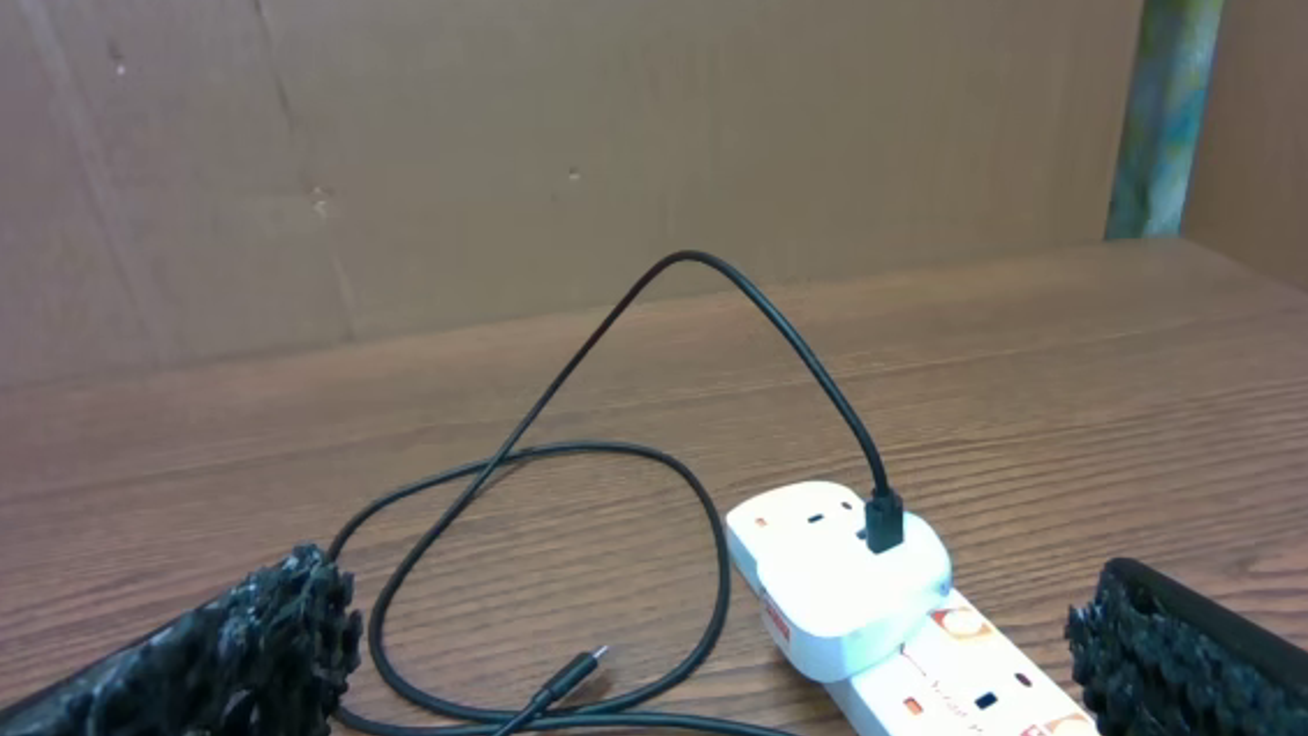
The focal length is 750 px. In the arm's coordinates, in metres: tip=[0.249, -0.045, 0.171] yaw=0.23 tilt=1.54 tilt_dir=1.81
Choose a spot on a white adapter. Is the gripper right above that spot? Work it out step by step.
White adapter: pixel (846, 595)
Spot straight below the gripper: below the picture
Error right in the picture ≈ 0.032 m
Error up in the picture ≈ 0.124 m
Picture right, in the arm's axes = (cos(yaw), sin(yaw)) = (cos(0.23), sin(0.23)) = (0.974, 0.228)
Picture up, in the arm's axes = (-sin(yaw), cos(yaw)) = (-0.228, 0.974)
Move = error right × picture right + error up × picture up = 0.032 × (0.974, 0.228) + 0.124 × (-0.228, 0.974) = (0.003, 0.128) m
Goal = tip + move = (0.249, -0.045) + (0.003, 0.128) = (0.252, 0.083) m
Distance to move = √(0.003² + 0.128²) = 0.128 m
Lined up (within 0.02 m)? 0.128 ≥ 0.02, so no
